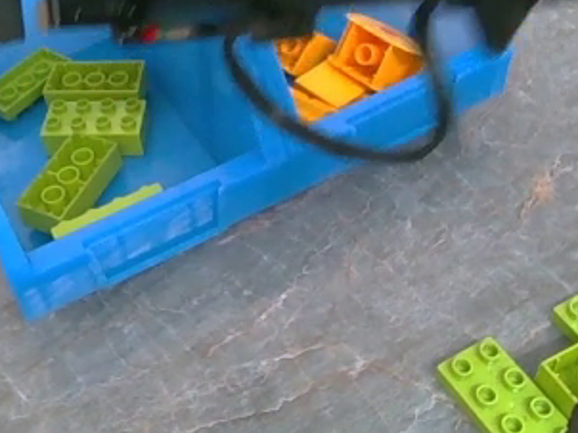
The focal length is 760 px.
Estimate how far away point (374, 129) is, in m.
0.412
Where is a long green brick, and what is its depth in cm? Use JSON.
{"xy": [113, 119], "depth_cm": 47.3}
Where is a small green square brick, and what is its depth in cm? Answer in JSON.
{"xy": [16, 91], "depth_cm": 51.2}
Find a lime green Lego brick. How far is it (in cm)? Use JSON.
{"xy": [500, 397], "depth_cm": 33.2}
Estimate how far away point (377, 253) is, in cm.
40.6
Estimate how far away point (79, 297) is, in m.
0.379
